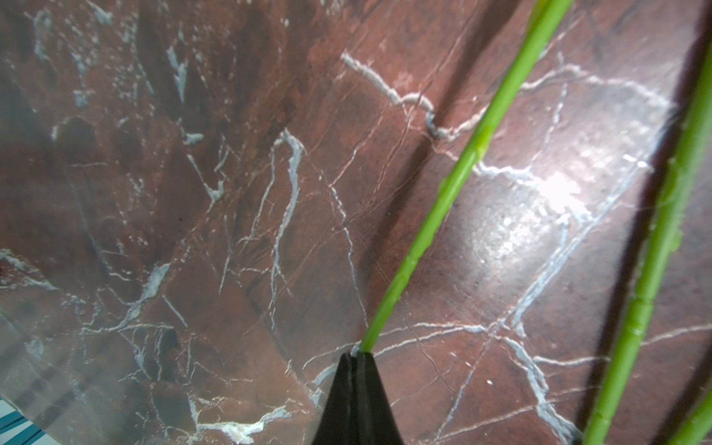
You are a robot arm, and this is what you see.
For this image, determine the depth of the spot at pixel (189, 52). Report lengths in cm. About 9.2 cm from the camera.
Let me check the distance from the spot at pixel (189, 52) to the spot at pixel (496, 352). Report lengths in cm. Just about 16.3 cm.
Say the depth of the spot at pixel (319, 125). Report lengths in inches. Looks like 3.5 in.
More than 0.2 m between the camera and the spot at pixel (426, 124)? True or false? False
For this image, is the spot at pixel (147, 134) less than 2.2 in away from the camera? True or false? False
